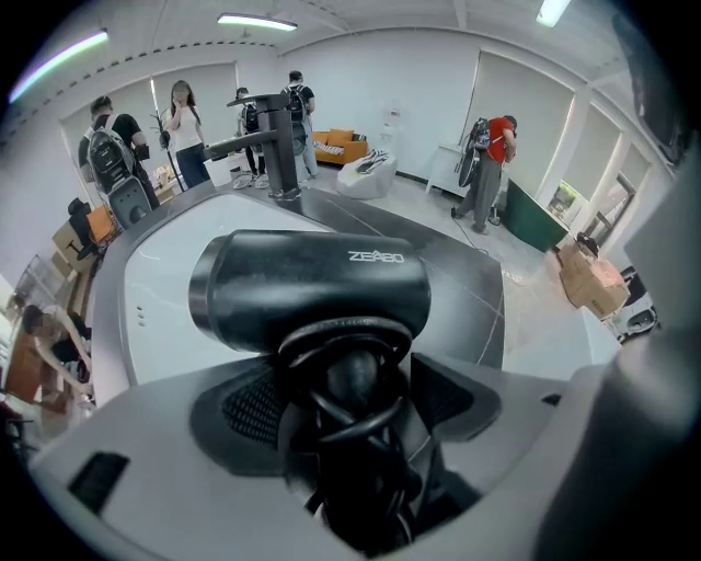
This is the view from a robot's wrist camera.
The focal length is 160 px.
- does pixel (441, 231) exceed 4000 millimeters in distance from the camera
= No
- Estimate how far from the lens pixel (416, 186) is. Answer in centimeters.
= 236.9
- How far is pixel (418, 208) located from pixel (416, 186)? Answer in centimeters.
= 79.6
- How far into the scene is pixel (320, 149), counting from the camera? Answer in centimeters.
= 257.6
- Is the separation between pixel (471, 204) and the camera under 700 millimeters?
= No
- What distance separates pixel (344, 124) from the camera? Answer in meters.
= 2.464
